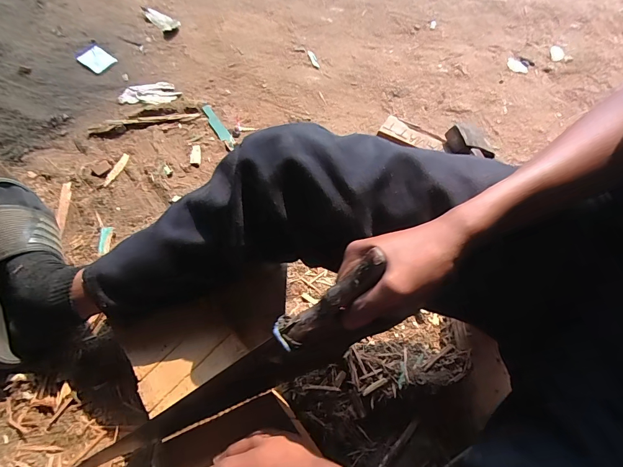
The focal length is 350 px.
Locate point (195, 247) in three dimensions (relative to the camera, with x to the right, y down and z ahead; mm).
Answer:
(-127, 15, 381)

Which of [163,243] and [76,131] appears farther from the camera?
[76,131]

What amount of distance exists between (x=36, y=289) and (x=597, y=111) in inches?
25.39

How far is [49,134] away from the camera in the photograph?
27.89 inches

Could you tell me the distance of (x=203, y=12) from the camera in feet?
3.04

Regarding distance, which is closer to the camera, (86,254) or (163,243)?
(163,243)

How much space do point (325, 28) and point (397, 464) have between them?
0.97 meters

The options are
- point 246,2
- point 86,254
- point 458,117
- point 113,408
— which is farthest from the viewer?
point 246,2

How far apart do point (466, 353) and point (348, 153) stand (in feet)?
1.17

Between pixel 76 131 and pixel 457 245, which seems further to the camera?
pixel 76 131

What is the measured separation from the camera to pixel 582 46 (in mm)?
943

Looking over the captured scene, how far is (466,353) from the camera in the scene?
0.50 m

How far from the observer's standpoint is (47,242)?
19.35 inches

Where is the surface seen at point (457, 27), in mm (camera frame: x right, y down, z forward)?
(404, -570, 958)

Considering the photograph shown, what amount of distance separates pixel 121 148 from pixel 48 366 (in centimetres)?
41.8

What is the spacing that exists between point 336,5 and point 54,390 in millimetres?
1067

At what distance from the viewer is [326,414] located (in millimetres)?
473

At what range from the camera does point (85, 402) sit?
1.544 ft

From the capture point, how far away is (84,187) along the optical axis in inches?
25.38

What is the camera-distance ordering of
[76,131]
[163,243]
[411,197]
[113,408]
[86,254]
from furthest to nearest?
[76,131] → [86,254] → [113,408] → [163,243] → [411,197]

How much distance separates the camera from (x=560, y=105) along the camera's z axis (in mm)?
817

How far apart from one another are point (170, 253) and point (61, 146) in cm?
49.6

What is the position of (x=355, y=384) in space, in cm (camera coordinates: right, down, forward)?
(6.2, 21.3, 48.9)
